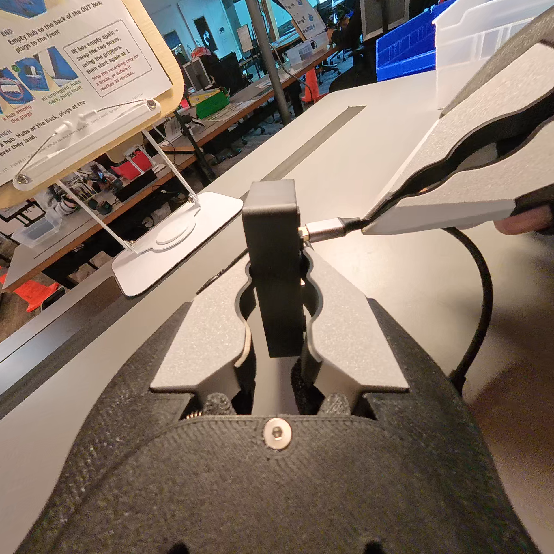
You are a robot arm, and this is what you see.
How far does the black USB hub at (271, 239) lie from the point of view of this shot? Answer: 10.3 cm.
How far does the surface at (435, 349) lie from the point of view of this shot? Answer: 15.0 cm.
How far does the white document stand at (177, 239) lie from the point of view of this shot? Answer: 37.3 cm.
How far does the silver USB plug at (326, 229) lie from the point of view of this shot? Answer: 13.5 cm.
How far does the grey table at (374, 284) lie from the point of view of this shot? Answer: 19.7 cm.
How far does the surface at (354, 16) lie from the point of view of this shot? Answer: 164.8 cm.
